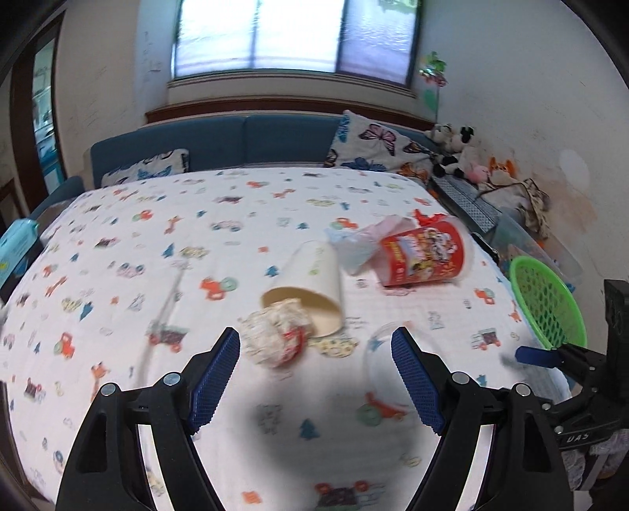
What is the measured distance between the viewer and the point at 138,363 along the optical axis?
180 millimetres

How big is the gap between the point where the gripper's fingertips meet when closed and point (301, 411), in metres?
0.099

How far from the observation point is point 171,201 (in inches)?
16.06

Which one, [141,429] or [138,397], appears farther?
[141,429]

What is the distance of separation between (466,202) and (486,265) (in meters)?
0.898

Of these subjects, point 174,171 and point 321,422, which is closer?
point 321,422

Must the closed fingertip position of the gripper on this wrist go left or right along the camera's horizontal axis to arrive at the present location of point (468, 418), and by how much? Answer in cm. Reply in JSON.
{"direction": "right", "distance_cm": 4.7}

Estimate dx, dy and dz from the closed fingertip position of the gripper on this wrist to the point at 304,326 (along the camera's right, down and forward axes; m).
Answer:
(-0.007, 0.013, 0.063)

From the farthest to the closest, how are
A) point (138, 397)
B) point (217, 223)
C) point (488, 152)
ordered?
point (488, 152) → point (217, 223) → point (138, 397)

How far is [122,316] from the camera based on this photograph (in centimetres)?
21.9

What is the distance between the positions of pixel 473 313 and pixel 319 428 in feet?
0.800

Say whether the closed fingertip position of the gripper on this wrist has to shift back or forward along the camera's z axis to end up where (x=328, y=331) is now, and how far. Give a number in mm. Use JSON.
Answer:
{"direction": "forward", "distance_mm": 93}

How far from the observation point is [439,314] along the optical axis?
267mm

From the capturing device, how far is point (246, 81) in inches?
55.18

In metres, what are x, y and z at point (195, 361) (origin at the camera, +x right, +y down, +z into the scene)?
(-0.046, 0.037, 0.082)

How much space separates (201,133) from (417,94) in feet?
5.727

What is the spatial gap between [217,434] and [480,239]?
1.090 metres

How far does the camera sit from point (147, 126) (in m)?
1.025

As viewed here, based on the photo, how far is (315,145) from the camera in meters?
1.164

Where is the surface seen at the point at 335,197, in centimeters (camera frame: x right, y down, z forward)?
(4.3, -13.9, 46.3)

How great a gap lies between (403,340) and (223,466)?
0.168m

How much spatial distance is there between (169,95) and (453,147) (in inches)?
82.99

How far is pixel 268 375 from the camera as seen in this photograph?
0.653ft

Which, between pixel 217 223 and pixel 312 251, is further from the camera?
pixel 217 223

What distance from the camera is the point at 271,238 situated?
0.345 m

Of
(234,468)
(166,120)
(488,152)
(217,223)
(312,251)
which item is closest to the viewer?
(234,468)

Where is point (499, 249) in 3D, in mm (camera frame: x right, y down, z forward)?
(779, -75, 794)
